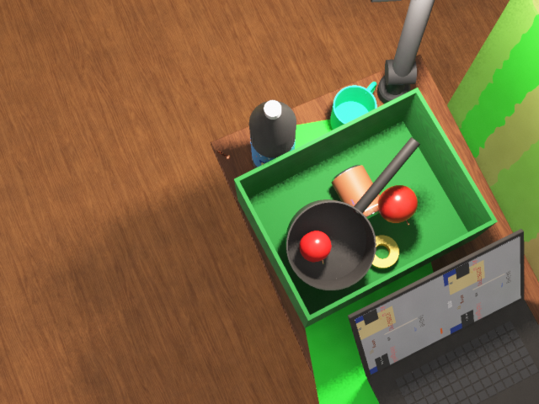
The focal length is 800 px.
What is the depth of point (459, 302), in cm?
153.7
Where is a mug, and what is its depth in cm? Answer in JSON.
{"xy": [352, 103], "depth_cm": 173.1}
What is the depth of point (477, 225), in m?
1.596
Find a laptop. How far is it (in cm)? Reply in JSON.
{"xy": [455, 334], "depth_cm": 160.9}
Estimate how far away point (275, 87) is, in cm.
248.7
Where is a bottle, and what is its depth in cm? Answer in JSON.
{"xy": [271, 131], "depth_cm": 144.5}
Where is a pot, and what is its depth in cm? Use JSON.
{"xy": [341, 233], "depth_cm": 160.5}
